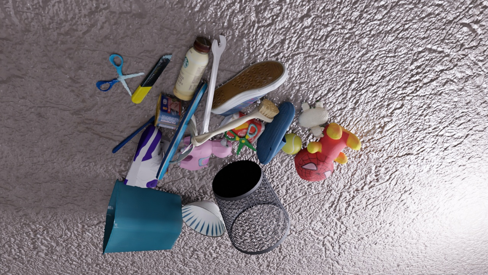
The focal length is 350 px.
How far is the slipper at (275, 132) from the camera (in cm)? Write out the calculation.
Opposite edges: (292, 103), (259, 162)
Physical size across the view ≈ 19.4 cm
Size in pixels = √((292 - 259)² + (162 - 103)²) = 68 px
Distance from the camera = focal length · physical size / size in pixels = 350 · 19.4 / 68 = 99.9 cm
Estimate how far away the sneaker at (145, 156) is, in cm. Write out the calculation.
Opposite edges: (158, 127), (136, 186)
Physical size across the view ≈ 18.3 cm
Size in pixels = √((158 - 136)² + (186 - 127)²) = 63 px
Distance from the camera = focal length · physical size / size in pixels = 350 · 18.3 / 63 = 101.7 cm
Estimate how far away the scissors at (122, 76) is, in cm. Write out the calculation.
Opposite edges: (120, 55), (102, 91)
Physical size across the view ≈ 10.2 cm
Size in pixels = √((120 - 102)² + (91 - 55)²) = 40 px
Distance from the camera = focal length · physical size / size in pixels = 350 · 10.2 / 40 = 89.2 cm
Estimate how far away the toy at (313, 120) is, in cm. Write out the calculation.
Opposite edges: (318, 100), (318, 137)
Physical size across the view ≈ 10.4 cm
Size in pixels = 137 - 100 = 37 px
Distance from the camera = focal length · physical size / size in pixels = 350 · 10.4 / 37 = 98.4 cm
